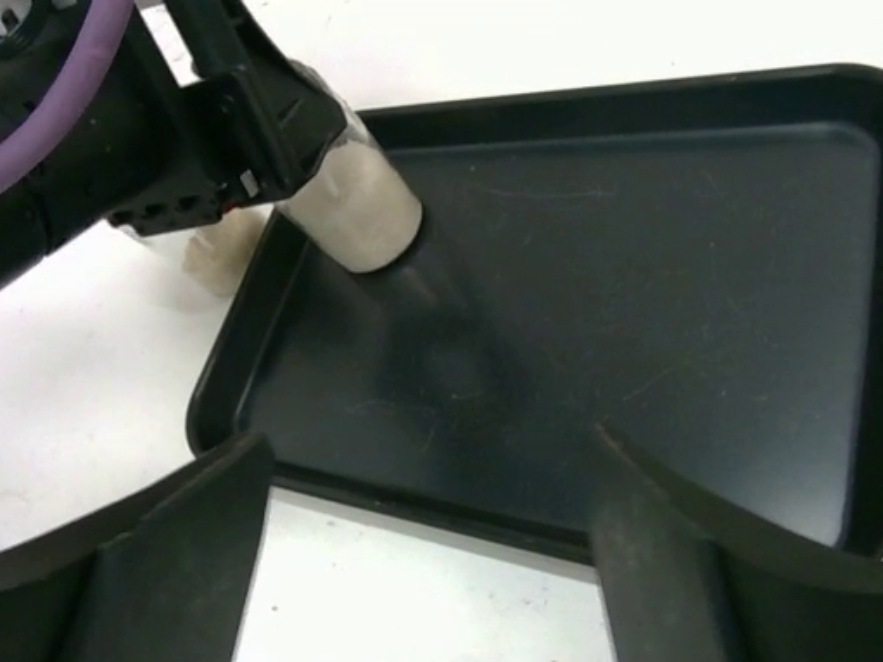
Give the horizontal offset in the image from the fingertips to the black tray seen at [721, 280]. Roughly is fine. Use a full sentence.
The lateral offset of the black tray seen at [721, 280] from the gripper fingertips is 5 inches right.
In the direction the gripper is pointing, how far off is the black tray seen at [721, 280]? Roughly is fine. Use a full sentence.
The along-axis distance from the fingertips to the black tray seen at [721, 280] works out to 6 inches.
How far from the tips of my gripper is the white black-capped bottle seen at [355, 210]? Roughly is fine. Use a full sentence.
The white black-capped bottle seen at [355, 210] is located 9 inches from the end effector's fingertips.
